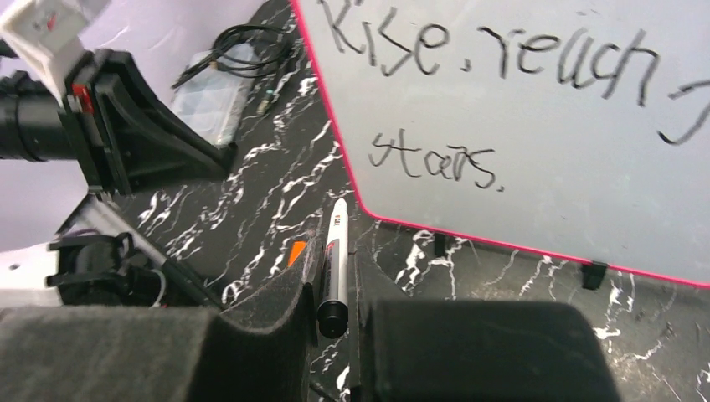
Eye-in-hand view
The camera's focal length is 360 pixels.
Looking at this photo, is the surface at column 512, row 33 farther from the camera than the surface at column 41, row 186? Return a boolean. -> False
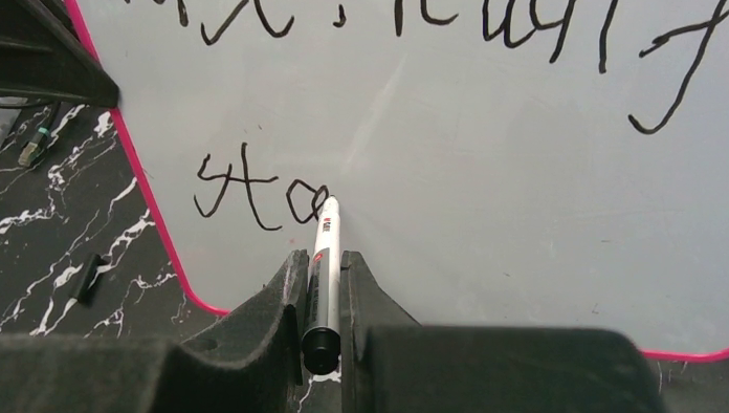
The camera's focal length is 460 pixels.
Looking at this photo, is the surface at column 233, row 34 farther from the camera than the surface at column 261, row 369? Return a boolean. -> True
